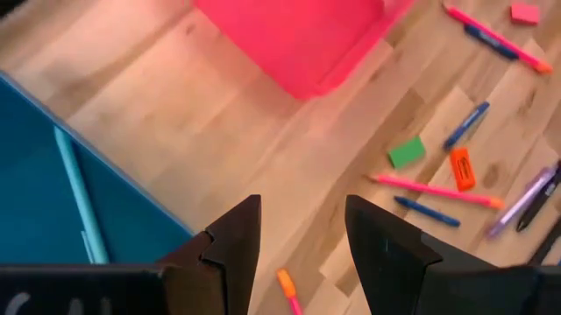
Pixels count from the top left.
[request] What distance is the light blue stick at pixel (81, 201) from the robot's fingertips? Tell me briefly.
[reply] The gap is 9 in.
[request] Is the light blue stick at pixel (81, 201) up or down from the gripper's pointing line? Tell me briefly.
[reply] Go down.
